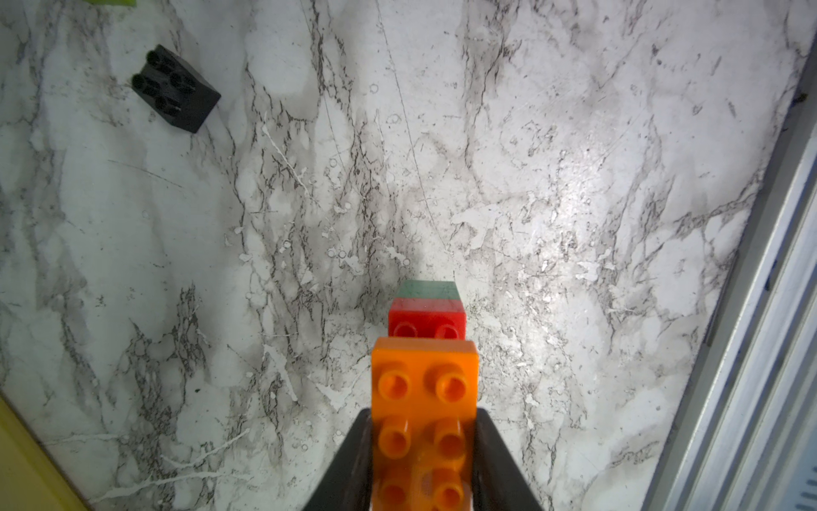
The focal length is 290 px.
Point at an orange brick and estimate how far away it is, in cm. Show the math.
Position in the image: (424, 371)
Edges: (373, 424), (473, 425)
Size in the image = √((473 - 373)² + (425 - 424)²) = 100 px
Actual size ≈ 2.8 cm
Depth = focal length · actual size / size in the image = 290 · 2.8 / 100 = 8.1 cm
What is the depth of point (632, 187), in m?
0.190
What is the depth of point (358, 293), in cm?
19.6
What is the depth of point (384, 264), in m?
0.193
